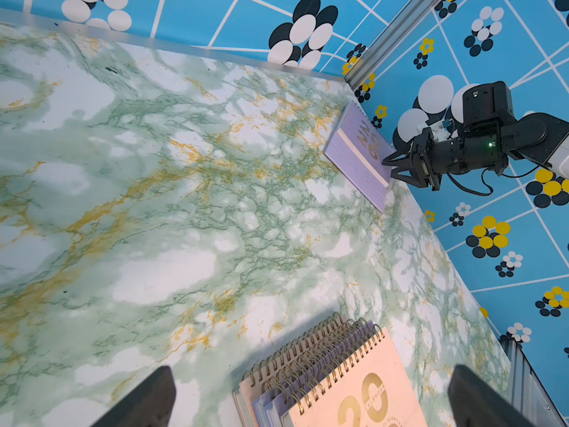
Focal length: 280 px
Right now, the spiral binding located at (350,356) is 18.8 centimeters from the gripper tips.
